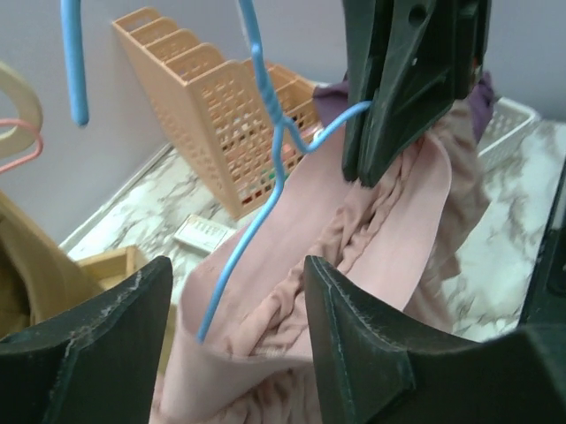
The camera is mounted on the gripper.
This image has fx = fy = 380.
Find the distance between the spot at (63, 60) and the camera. 619 millimeters.
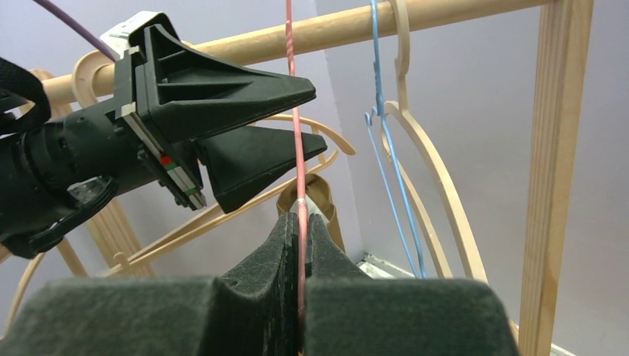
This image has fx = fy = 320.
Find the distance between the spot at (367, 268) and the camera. 825 millimeters.
